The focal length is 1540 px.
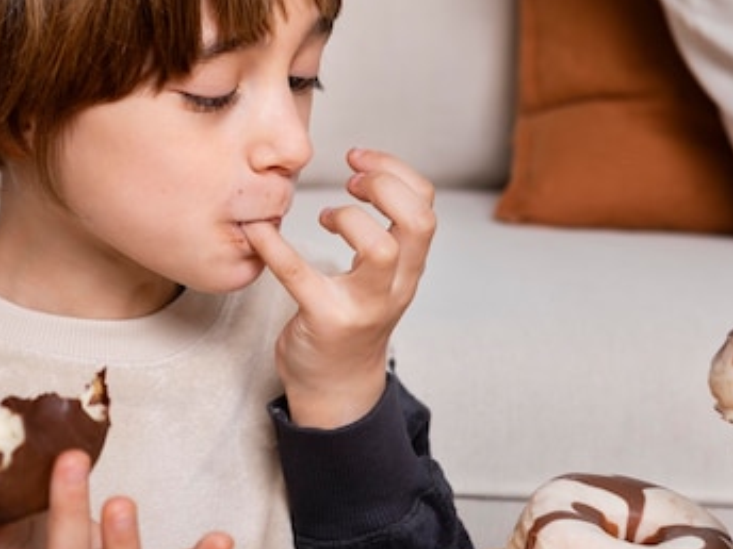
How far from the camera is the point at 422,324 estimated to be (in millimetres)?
1355

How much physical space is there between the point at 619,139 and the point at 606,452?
56cm

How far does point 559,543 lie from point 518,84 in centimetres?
139

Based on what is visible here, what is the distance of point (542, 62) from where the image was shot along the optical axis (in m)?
1.90

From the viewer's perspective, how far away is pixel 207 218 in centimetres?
94

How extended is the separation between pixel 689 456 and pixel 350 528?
433 mm

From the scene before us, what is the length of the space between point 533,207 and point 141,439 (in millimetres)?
835

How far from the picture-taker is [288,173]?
0.95 metres

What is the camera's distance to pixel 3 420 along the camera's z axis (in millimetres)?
607

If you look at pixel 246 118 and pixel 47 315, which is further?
pixel 47 315

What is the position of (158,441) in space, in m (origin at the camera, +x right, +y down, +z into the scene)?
(-0.15, 0.12, 1.11)

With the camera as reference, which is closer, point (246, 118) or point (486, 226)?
point (246, 118)

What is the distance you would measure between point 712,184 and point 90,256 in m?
0.92

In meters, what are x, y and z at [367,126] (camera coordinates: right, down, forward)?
(0.00, -0.19, 2.03)

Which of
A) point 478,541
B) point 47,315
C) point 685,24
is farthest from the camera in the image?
point 685,24

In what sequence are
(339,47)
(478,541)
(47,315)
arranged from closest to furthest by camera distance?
(47,315) < (478,541) < (339,47)

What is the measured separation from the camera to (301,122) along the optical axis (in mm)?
949

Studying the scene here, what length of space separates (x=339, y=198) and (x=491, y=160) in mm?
290

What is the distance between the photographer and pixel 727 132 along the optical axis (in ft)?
5.76

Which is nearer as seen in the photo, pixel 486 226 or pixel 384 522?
pixel 384 522

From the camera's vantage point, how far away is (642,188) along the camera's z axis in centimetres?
179

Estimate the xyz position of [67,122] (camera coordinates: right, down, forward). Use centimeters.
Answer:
(-19, -10, 97)

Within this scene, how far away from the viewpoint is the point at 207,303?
3.83ft
